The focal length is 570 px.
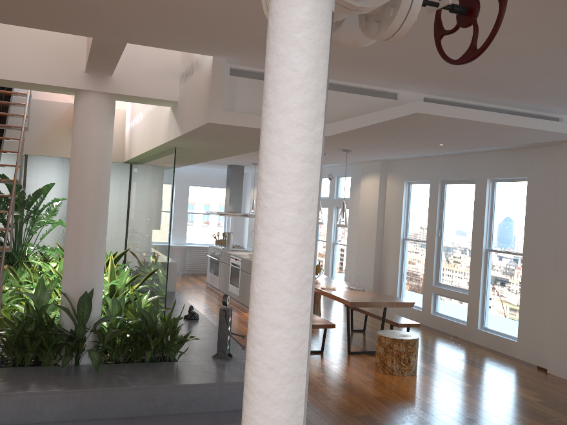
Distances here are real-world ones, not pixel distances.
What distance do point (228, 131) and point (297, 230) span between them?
11.2 ft

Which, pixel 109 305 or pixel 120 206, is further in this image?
pixel 120 206

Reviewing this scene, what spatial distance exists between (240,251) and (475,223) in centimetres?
465

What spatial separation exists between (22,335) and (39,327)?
0.30 meters

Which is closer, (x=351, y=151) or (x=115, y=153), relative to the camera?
(x=351, y=151)

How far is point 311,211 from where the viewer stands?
0.88 meters

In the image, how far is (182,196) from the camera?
1370 cm

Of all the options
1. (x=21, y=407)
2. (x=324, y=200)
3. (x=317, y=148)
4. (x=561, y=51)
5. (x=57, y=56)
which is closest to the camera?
(x=317, y=148)

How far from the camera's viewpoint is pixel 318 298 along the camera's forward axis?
9448 mm

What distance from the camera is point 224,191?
1423 cm

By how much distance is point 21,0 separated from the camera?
2881 millimetres

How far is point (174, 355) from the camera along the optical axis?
484 centimetres

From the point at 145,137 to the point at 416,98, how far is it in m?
3.33

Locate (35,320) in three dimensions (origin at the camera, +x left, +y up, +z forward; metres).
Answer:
(2.02, -0.88, 4.63)

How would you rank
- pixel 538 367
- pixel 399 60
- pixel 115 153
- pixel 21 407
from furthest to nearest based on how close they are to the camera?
1. pixel 115 153
2. pixel 538 367
3. pixel 21 407
4. pixel 399 60

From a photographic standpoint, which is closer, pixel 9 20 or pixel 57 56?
pixel 9 20

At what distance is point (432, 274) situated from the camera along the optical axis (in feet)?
30.1

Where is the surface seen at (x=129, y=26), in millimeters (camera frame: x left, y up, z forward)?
(872, 1055, 3215)

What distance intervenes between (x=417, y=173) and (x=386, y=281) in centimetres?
206

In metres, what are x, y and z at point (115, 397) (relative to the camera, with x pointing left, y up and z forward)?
(1.21, -1.33, 4.09)

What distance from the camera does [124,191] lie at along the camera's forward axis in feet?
29.2

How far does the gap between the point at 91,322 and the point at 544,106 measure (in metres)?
4.10

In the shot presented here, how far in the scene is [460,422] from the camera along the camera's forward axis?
4.97 meters
